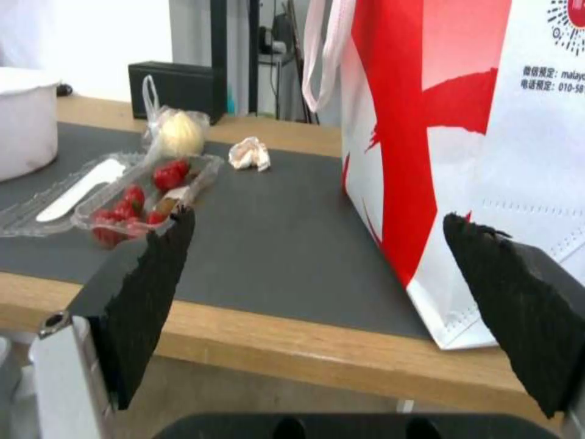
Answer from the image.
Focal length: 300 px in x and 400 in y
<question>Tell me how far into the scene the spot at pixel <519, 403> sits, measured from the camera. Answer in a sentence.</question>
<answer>The estimated depth of the spot at pixel <519, 403> from the camera is 0.255 m.</answer>
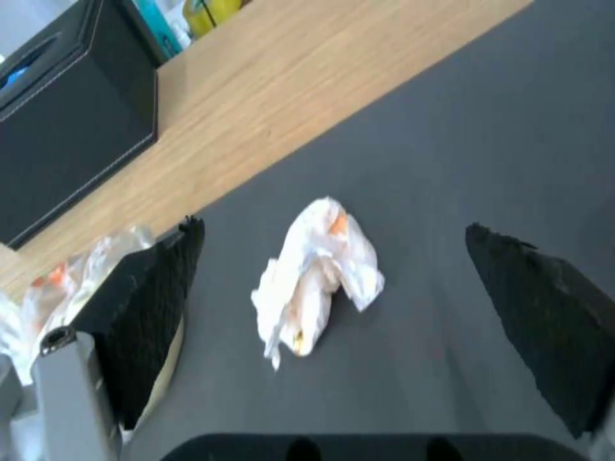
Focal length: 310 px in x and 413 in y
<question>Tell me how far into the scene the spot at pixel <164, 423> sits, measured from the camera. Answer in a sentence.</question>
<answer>The estimated depth of the spot at pixel <164, 423> from the camera is 0.194 m.</answer>
